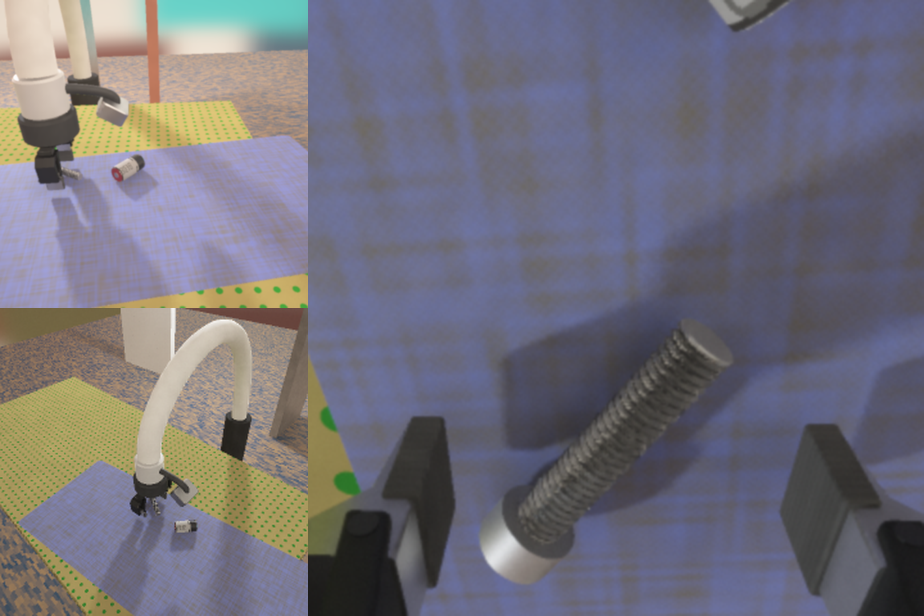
Input: Please tell me whether the spot at (743,575) or the spot at (551,221) is farther from the camera.
Output: spot at (743,575)
Input: Distance, the bolt seen at (599,454) to the spot at (551,221)? Answer in centimetres. Digits only.
Output: 4.4
Input: Camera-to-spot at (816,213) range? Answer in centimetres. Digits only.
Output: 10.3
